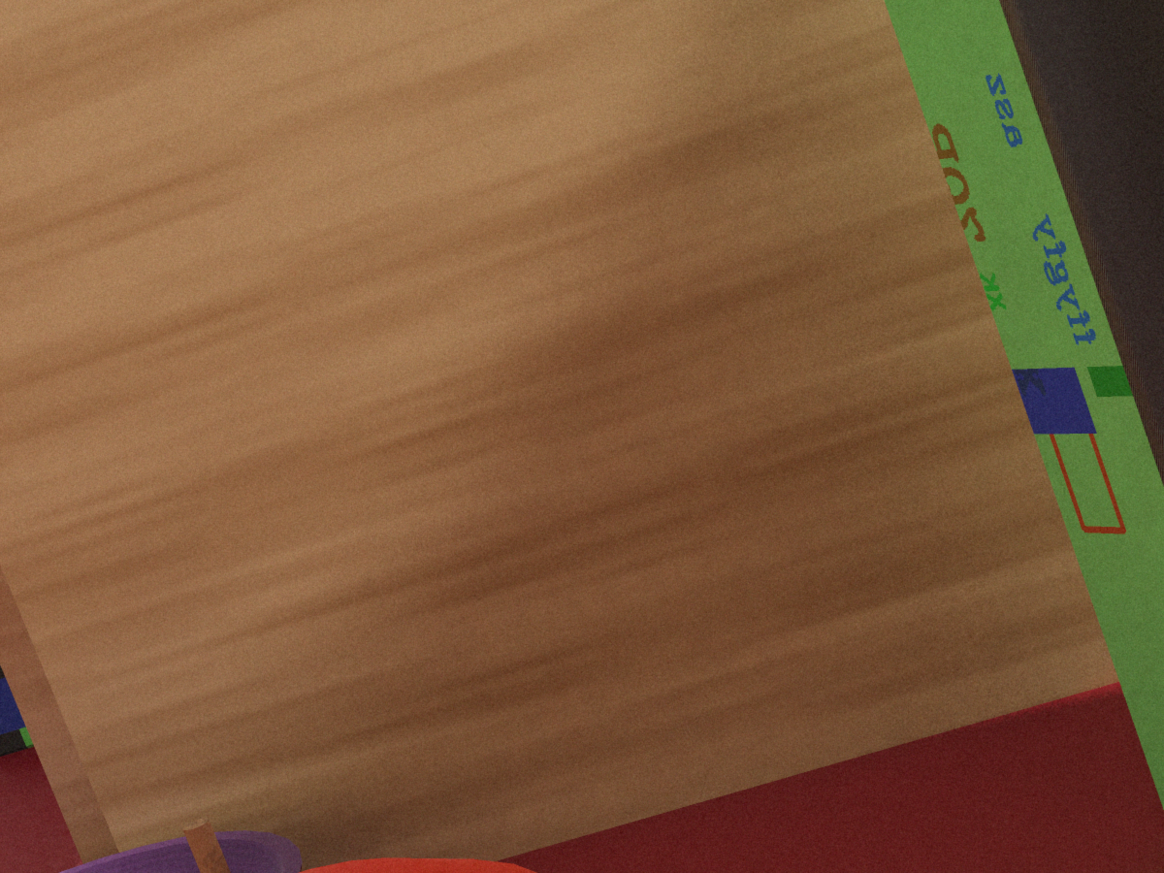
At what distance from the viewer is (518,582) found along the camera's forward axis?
1.776 ft

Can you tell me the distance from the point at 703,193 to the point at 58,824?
23.1cm

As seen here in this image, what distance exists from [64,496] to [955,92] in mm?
182

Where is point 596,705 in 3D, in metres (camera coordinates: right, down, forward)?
(0.002, 0.043, 0.545)

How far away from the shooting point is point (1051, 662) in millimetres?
530

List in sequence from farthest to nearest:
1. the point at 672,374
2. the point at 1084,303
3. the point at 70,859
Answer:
the point at 70,859 > the point at 672,374 > the point at 1084,303

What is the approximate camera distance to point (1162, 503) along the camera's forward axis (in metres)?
0.437

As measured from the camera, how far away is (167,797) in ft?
1.842

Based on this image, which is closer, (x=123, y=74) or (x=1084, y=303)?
(x=1084, y=303)

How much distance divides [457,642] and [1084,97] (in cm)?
31.6

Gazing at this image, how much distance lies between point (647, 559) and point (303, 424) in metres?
0.059

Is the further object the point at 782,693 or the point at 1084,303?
the point at 782,693

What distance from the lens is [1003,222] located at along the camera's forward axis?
440mm

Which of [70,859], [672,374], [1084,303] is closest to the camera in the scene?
[1084,303]

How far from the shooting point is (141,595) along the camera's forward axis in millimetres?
553

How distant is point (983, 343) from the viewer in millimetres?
519

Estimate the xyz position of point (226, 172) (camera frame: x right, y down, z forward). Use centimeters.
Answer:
(-5.6, -4.2, 53.1)

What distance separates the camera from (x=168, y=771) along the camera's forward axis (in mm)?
560

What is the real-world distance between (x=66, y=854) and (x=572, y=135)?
209 millimetres

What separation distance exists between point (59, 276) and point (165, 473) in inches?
1.42

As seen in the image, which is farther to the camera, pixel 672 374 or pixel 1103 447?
pixel 672 374

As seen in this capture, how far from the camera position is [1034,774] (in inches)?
19.79

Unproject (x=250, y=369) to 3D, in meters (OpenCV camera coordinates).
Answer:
(-0.053, -0.011, 0.539)
